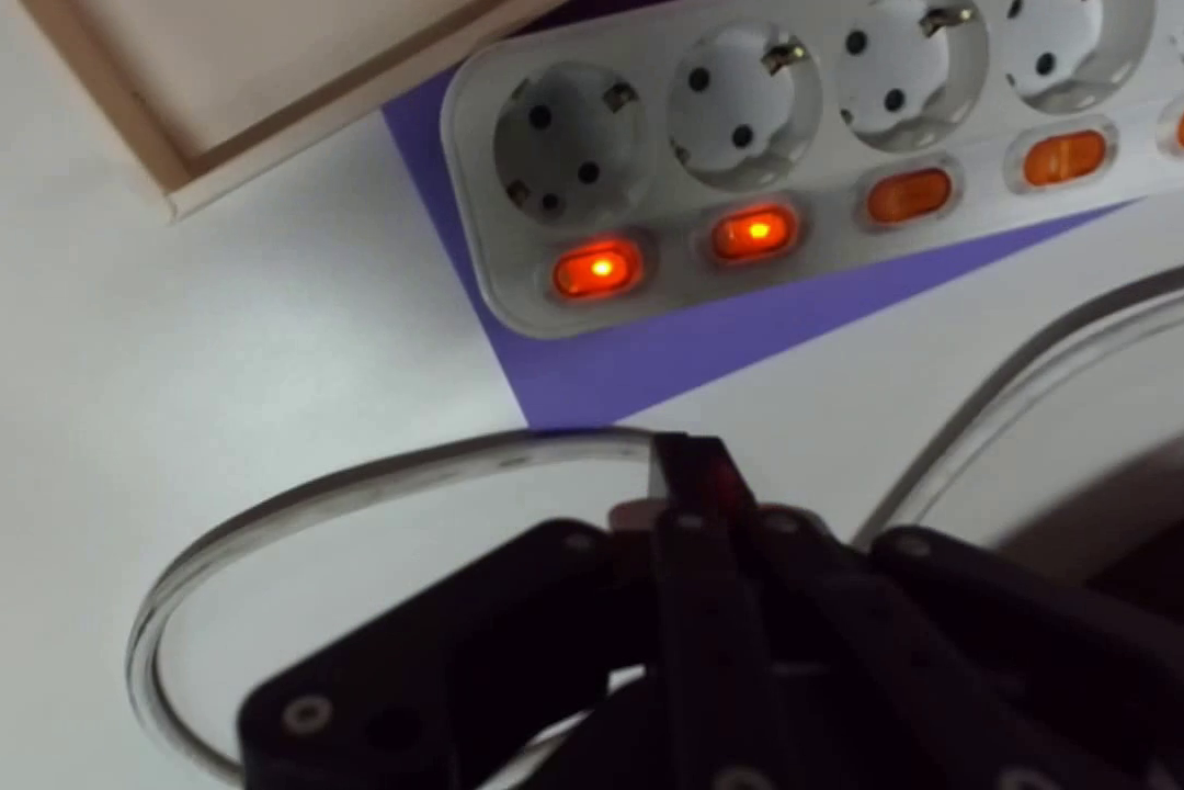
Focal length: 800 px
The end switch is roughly 14 mm across.
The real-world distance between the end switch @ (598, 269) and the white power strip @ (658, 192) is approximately 24 mm.
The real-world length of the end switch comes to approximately 24 mm.
